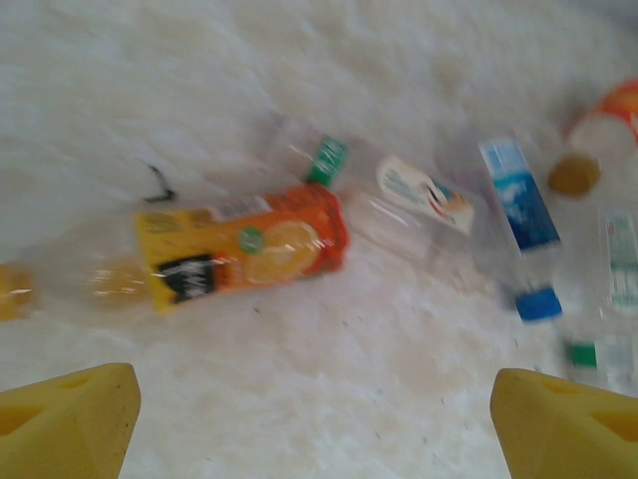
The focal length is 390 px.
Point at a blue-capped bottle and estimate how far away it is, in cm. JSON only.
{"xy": [519, 249], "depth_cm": 29.2}
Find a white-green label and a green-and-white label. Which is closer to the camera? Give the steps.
White-green label: at (621, 234), depth ≈ 30.9 cm
Green-and-white label: at (331, 157), depth ≈ 27.3 cm
Comparison: 27.3 < 30.9
Closer: green-and-white label
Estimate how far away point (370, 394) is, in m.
0.277
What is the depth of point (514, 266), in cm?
30.3
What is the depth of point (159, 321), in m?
0.253
